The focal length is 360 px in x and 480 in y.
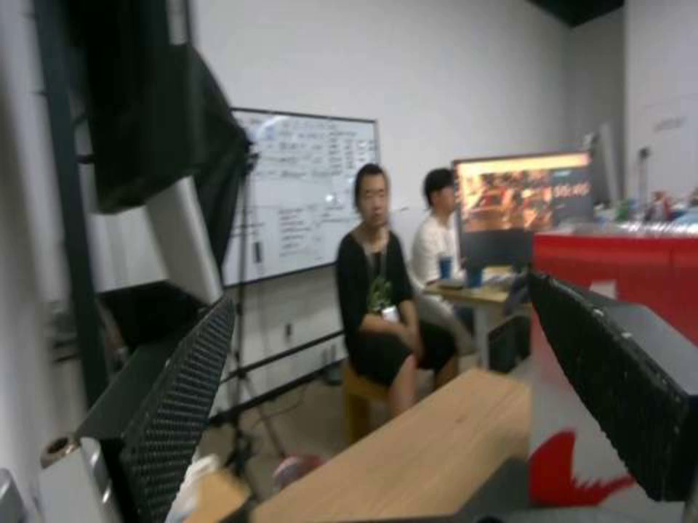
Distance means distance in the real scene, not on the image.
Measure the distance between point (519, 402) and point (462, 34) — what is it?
4.01m

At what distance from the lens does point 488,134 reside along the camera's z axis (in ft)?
14.20

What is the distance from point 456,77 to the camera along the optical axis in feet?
12.89

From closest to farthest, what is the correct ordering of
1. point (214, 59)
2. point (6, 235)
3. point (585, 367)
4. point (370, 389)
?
point (585, 367) → point (6, 235) → point (370, 389) → point (214, 59)

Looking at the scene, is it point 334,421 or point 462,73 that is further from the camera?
point 462,73

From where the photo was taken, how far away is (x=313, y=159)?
266.8 centimetres

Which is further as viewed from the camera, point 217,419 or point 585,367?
point 217,419

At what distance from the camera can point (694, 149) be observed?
4469 millimetres

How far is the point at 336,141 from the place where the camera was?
110.55 inches

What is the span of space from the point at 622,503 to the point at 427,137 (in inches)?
136.68

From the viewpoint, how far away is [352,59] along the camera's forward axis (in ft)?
9.92

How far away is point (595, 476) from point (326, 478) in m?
0.41

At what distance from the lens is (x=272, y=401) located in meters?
2.77

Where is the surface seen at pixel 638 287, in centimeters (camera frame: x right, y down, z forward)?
(31.0, 1.7, 37.3)

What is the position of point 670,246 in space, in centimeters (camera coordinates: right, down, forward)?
(32.1, -1.5, 34.8)

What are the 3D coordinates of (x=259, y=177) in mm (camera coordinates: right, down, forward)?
(-609, -455, 2405)

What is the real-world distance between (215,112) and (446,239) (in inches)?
58.03

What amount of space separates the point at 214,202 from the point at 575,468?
3.377 ft

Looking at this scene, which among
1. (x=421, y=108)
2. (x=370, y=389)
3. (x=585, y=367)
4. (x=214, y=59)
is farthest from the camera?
(x=421, y=108)

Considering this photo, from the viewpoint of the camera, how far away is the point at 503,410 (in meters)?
0.74

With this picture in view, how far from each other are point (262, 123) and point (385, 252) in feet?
3.69

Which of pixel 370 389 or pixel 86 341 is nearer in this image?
pixel 86 341

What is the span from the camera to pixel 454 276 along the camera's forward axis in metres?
1.79
